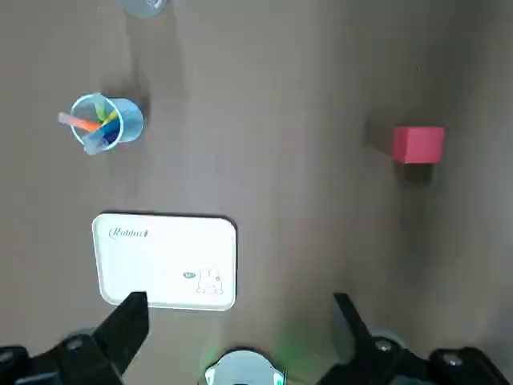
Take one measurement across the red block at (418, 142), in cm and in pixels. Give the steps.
Actual size ≈ 6.2 cm
Edges: (418, 127), (418, 163)
Size in the image = 163 − 127 = 36 px
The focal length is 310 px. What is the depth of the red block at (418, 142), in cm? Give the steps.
Distance from the camera = focal length × actual size / size in the image = 310 × 6.2 / 36 = 53.4 cm
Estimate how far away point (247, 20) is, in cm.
54.5
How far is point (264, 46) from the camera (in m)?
0.556
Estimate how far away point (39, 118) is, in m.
0.605
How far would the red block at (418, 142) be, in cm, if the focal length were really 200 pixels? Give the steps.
Distance from the camera = focal length × actual size / size in the image = 200 × 6.2 / 36 = 34.4 cm
